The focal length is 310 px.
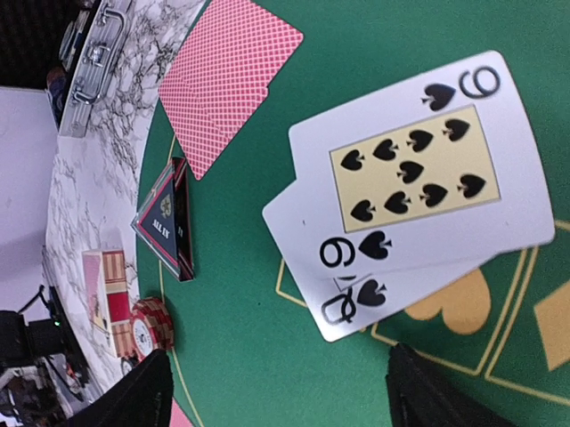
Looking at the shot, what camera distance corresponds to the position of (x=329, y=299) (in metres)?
0.115

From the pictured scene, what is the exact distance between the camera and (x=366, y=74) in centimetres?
10.4

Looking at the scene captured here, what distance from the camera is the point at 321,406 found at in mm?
115

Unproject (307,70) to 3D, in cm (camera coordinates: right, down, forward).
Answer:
(1.3, -5.9, 12.0)

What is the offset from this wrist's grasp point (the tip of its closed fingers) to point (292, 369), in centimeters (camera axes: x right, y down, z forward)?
(0.6, 1.9, 3.1)

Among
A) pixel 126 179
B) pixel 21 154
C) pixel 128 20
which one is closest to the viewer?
pixel 126 179

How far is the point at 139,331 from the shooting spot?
0.180m

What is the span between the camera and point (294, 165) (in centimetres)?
12.5

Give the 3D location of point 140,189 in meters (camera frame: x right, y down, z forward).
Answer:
(-0.099, -0.016, 0.206)

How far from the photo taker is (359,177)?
0.352 ft

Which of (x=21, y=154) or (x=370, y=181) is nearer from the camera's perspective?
(x=370, y=181)

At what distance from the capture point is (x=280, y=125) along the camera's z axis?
0.129 m

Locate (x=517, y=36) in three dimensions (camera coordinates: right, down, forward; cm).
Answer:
(8.0, -5.8, 6.9)

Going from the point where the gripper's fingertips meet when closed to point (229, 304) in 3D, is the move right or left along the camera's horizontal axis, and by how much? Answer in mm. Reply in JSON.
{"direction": "left", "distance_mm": 25}

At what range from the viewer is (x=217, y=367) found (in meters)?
0.156

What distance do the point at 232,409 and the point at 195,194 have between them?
4.94 inches

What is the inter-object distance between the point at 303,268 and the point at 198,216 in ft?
0.232

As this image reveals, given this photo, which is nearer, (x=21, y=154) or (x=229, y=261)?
(x=229, y=261)

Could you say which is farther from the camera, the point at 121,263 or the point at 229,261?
the point at 121,263

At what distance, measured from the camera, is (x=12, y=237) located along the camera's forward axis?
0.471m

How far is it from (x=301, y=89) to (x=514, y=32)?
88 millimetres

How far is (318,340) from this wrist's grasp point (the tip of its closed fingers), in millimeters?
28

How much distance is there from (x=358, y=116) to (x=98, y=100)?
29.2 cm

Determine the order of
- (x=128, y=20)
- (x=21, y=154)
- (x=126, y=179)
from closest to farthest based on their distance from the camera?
(x=126, y=179) < (x=128, y=20) < (x=21, y=154)

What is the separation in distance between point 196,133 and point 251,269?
8.2 cm

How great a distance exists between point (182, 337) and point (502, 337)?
0.172 m

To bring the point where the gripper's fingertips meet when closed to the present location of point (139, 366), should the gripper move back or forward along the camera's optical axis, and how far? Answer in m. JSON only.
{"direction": "back", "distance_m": 0.017}
